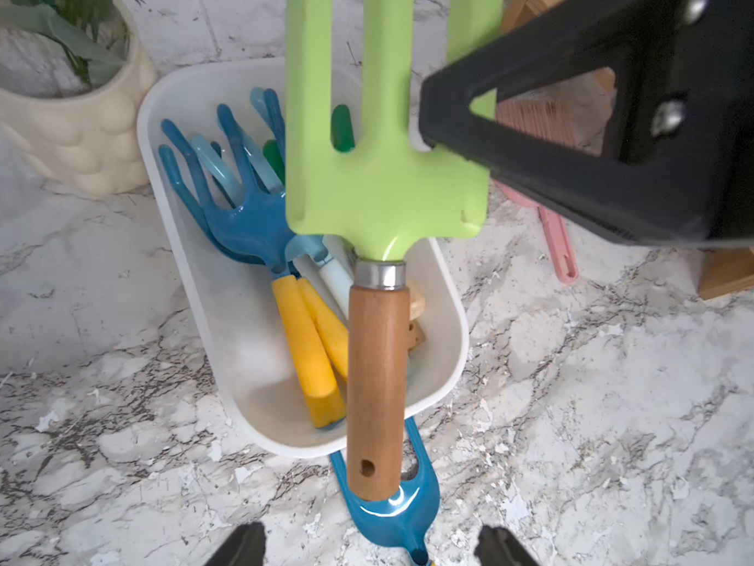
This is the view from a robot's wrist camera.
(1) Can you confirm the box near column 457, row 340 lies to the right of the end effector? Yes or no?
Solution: Yes
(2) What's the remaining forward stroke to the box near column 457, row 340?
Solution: Approximately 16.4 centimetres
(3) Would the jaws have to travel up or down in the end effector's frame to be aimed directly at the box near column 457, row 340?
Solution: Down
